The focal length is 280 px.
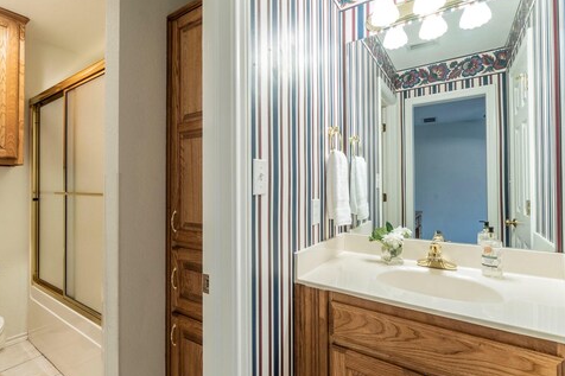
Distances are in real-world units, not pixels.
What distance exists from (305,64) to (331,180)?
535 millimetres

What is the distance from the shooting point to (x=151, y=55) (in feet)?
4.51

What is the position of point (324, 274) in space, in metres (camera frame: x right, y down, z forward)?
(0.18, 0.36, 1.19)

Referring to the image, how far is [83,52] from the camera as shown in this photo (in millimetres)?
2378

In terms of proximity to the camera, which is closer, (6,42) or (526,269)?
(526,269)

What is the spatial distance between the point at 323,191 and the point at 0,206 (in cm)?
244

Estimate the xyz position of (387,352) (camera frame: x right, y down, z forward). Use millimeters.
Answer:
(350, 549, 947)

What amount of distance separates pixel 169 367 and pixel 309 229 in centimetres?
102

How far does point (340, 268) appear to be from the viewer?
128cm

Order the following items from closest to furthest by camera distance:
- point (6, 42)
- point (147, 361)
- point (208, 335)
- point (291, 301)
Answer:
point (208, 335), point (291, 301), point (147, 361), point (6, 42)

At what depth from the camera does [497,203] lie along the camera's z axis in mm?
1296

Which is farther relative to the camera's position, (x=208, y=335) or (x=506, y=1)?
(x=506, y=1)

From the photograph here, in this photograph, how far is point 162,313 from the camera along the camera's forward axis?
4.71 ft

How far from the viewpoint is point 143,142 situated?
1.35m

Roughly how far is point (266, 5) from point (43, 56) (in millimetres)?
2329

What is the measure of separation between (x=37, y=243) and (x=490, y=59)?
3231 millimetres

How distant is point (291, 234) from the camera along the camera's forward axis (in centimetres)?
112

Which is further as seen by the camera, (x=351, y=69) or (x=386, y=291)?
(x=351, y=69)

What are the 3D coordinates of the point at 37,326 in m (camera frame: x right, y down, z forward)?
(-1.85, 1.05, 2.14)

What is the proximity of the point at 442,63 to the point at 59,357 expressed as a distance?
2936mm

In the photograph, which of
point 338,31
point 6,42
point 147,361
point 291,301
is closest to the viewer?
point 291,301

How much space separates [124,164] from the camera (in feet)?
4.11

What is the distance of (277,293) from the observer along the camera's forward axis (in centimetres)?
103
